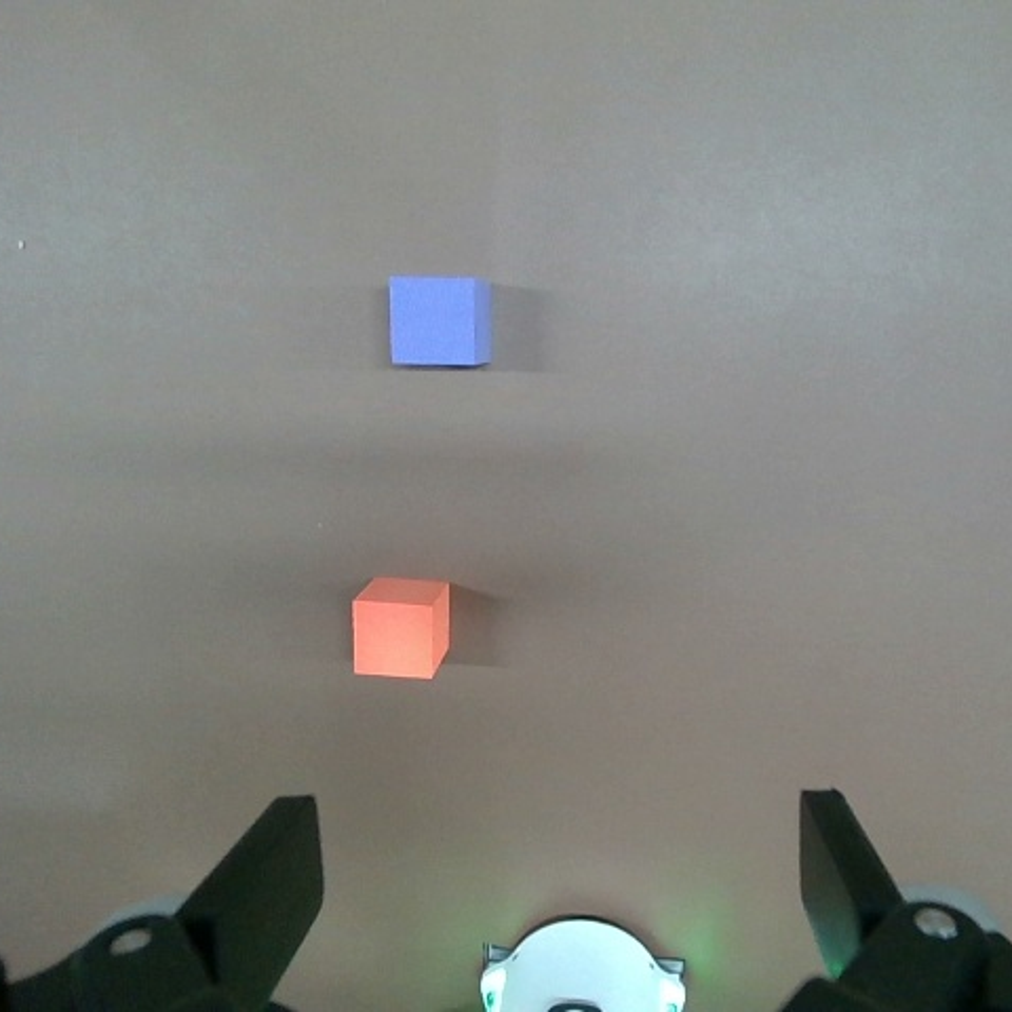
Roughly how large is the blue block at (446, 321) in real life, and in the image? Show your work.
Actual size ≈ 6.9 cm
Opposite edges: (391, 321), (490, 321)
Size in the image = 490 - 391 = 99 px
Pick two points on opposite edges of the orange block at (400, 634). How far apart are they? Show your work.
Actual size ≈ 7.8 cm
Opposite edges: (400, 578), (400, 675)
Size in the image = 675 - 578 = 97 px
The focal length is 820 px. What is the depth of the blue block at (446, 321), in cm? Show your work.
Distance = focal length * actual size / size in the image = 820 * 6.9 / 99 = 57.2 cm
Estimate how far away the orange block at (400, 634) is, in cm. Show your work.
Distance = focal length * actual size / size in the image = 820 * 7.8 / 97 = 65.9 cm
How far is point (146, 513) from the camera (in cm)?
66.9
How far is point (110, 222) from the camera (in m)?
0.62
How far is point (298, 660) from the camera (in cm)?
69.3
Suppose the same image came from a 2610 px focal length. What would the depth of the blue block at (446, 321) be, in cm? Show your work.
Distance = focal length * actual size / size in the image = 2610 * 6.9 / 99 = 181.9 cm
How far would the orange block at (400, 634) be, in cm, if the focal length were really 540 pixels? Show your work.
Distance = focal length * actual size / size in the image = 540 * 7.8 / 97 = 43.4 cm
